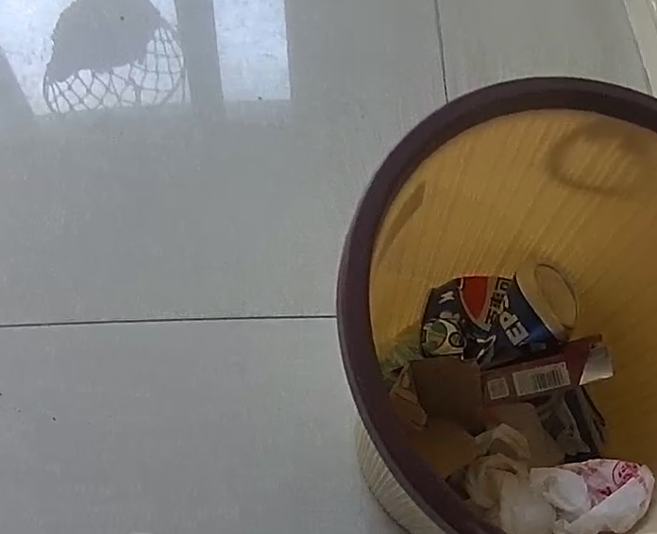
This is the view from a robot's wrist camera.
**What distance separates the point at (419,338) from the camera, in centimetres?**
Its depth is about 47.8 centimetres.

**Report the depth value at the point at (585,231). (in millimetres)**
Looks like 427 millimetres.

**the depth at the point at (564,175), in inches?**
15.3 inches or so.

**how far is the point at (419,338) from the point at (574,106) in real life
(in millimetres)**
They're about 202 millimetres apart.

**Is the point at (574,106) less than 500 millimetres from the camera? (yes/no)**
Yes.

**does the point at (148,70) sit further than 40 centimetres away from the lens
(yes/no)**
Yes.

